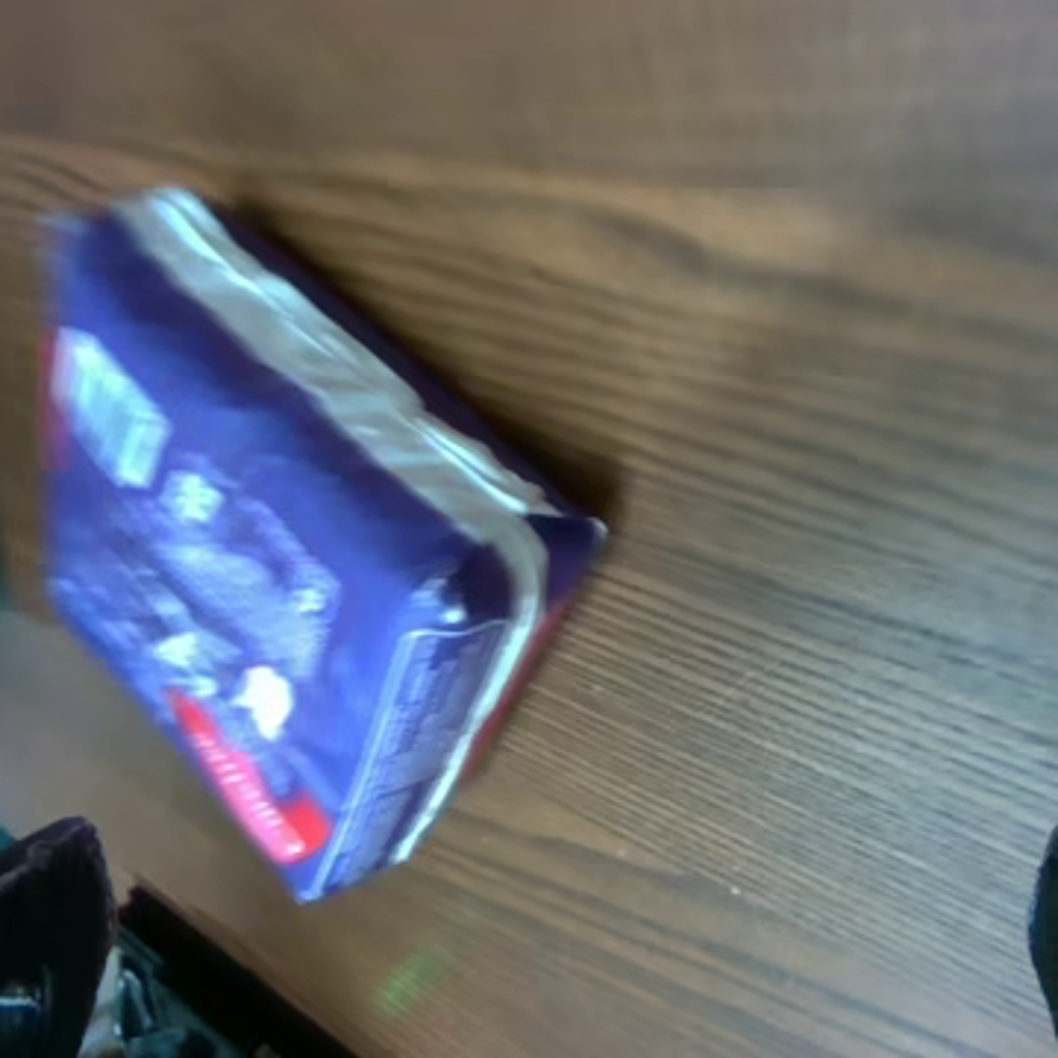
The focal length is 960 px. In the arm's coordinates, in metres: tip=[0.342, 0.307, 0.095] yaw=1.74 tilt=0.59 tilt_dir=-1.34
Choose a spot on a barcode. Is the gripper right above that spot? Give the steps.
Barcode: at (116, 421)
Going straight down, the gripper lands at: (891, 508)
Offset right in the picture ≈ -0.146 m
Offset up in the picture ≈ 0.003 m
Picture right, in the arm's axes = (cos(yaw), sin(yaw)) = (cos(1.74), sin(1.74)) = (-0.168, 0.986)
Picture up, in the arm's axes = (-sin(yaw), cos(yaw)) = (-0.986, -0.168)
Move = offset right × picture right + offset up × picture up = -0.146 × (-0.168, 0.986) + 0.003 × (-0.986, -0.168) = (0.022, -0.144) m
Goal = tip + move = (0.342, 0.307) + (0.022, -0.144) = (0.364, 0.163) m
Length of the move = √(0.022² + (-0.144)²) = 0.146 m
Lined up (within 0.02 m)? 0.146 ≥ 0.02, so no
